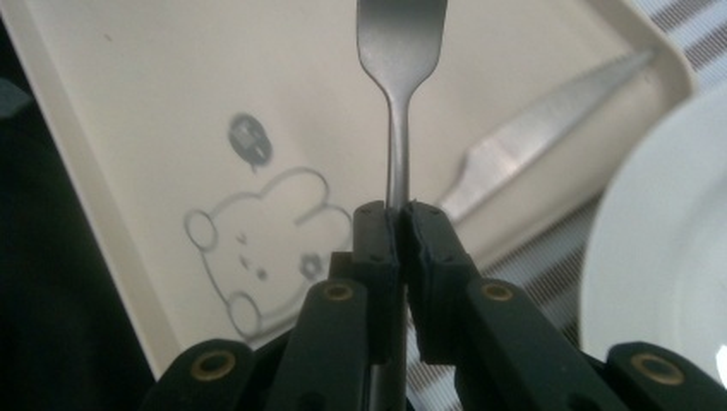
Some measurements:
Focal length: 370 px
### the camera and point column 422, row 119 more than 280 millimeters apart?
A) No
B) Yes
A)

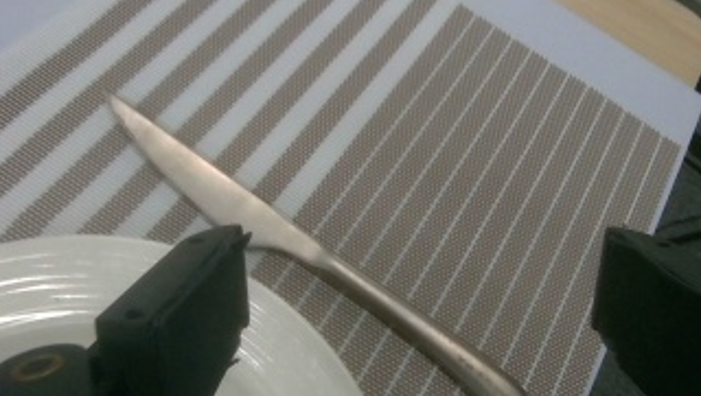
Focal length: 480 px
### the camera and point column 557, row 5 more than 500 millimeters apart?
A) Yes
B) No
B)

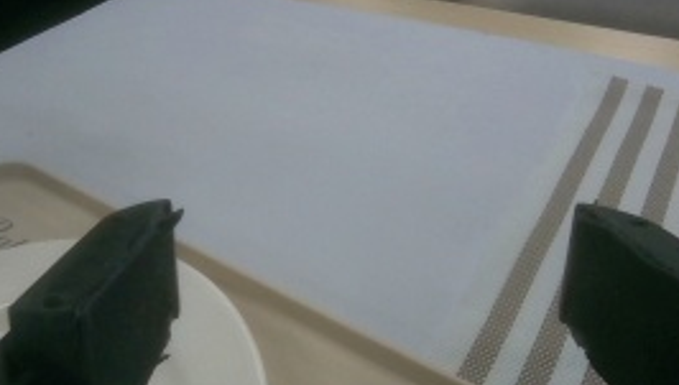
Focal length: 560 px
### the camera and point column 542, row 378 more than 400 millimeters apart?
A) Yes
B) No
B)

